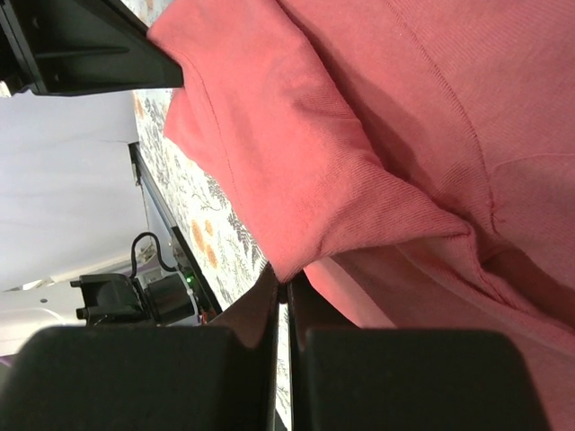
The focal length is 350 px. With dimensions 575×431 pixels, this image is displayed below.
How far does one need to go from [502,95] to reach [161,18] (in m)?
0.19

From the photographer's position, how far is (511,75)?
86 millimetres

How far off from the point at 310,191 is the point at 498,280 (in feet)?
0.20

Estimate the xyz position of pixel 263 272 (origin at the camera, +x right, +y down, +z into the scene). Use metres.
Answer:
(-0.009, 0.019, 0.125)

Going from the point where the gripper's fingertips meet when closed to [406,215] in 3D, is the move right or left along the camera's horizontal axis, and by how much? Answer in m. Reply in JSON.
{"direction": "right", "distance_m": 0.035}

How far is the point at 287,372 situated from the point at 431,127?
0.08 metres

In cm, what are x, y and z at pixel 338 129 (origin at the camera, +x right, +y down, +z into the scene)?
(1.6, -2.9, 11.5)

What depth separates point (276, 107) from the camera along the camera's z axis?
0.447 feet

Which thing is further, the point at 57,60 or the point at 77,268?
the point at 77,268

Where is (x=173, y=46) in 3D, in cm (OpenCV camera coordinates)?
(-6.8, -10.3, 20.8)

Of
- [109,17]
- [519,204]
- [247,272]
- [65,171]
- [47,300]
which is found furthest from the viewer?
[65,171]

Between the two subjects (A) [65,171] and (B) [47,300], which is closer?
(B) [47,300]

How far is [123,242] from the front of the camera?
76.2cm

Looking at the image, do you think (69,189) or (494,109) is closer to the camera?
(494,109)

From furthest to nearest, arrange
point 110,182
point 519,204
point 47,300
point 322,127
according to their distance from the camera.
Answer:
point 110,182, point 47,300, point 322,127, point 519,204

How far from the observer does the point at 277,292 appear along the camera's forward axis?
105 mm

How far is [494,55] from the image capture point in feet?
0.29

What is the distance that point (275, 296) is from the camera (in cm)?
10.0

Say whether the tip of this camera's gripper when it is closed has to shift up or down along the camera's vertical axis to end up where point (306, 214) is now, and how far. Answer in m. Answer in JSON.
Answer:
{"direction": "up", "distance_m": 0.021}

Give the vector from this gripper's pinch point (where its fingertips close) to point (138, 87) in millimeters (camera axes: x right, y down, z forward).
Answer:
(-93, -103, 73)

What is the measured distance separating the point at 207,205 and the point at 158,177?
20.8cm

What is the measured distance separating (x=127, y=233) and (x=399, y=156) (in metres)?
0.74

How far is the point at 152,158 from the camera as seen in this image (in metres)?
0.52

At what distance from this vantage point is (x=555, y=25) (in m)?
0.08

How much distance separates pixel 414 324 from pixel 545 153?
7.1cm

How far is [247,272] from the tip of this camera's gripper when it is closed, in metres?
0.16

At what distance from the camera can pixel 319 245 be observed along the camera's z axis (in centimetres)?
11.0
